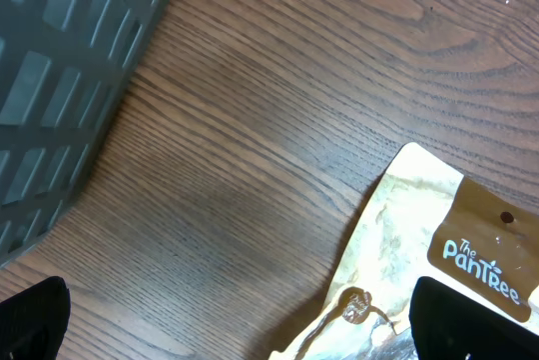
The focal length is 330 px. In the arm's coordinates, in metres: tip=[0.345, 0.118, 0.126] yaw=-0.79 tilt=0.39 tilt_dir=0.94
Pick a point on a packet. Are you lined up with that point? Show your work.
Packet: pixel (440, 231)
Where the gripper would land: (245, 216)
Error right in the picture ≈ 0.122 m
Error up in the picture ≈ -0.004 m
Picture right, in the arm's axes = (cos(yaw), sin(yaw)) = (cos(-0.79), sin(-0.79)) = (0.704, -0.710)
Picture up, in the arm's axes = (-sin(yaw), cos(yaw)) = (0.710, 0.704)
Move = error right × picture right + error up × picture up = 0.122 × (0.704, -0.710) + (-0.004) × (0.710, 0.704) = (0.083, -0.089) m
New position = tip + move = (0.345, 0.118) + (0.083, -0.089) = (0.428, 0.029) m
Distance to move = √(0.083² + (-0.089)²) = 0.122 m
Lined up (within 0.02 m)? 0.122 ≥ 0.02, so no
